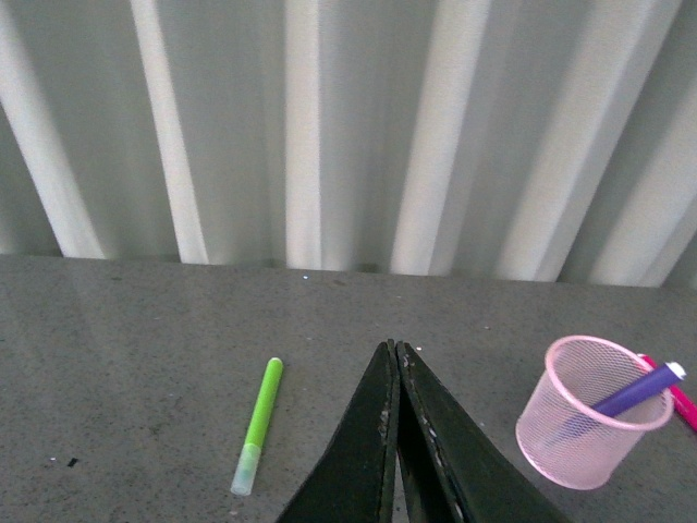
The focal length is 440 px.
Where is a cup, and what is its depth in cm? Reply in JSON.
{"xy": [570, 441], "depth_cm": 33.2}
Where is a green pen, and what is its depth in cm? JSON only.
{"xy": [247, 463], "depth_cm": 34.6}
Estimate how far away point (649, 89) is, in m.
0.51
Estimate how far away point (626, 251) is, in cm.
60.5
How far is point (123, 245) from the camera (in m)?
0.61
